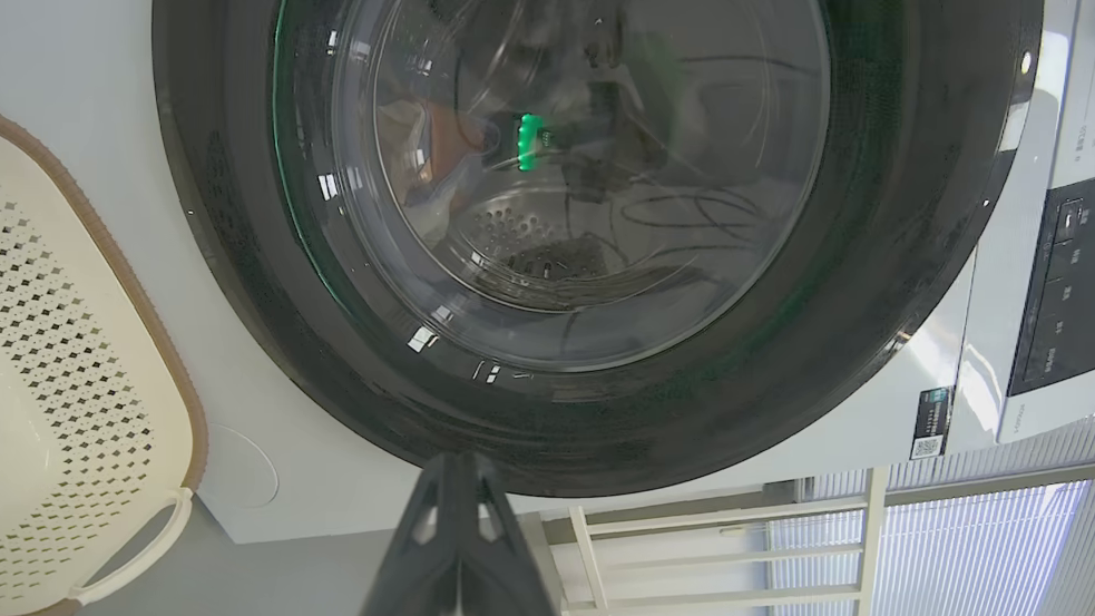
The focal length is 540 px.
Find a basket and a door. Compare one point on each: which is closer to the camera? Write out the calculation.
Basket: pixel (39, 320), depth: about 38.2 cm
Door: pixel (873, 277), depth: about 27.7 cm
Depths: 27.7 < 38.2
Answer: door
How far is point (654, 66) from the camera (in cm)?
29.5
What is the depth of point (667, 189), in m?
0.323
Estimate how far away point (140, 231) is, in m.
0.370
